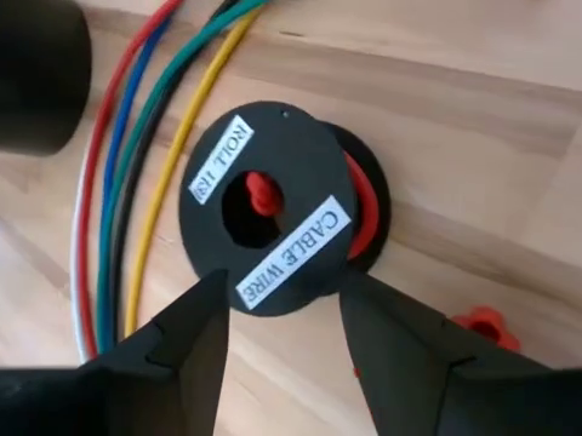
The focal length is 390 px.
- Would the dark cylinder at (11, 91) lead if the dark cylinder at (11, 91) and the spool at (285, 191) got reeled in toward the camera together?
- No
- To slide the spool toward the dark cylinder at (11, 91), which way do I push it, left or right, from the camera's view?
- Left
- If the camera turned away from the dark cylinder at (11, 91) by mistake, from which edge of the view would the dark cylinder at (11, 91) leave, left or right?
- Left
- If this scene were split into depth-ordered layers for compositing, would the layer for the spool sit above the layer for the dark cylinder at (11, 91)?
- Yes
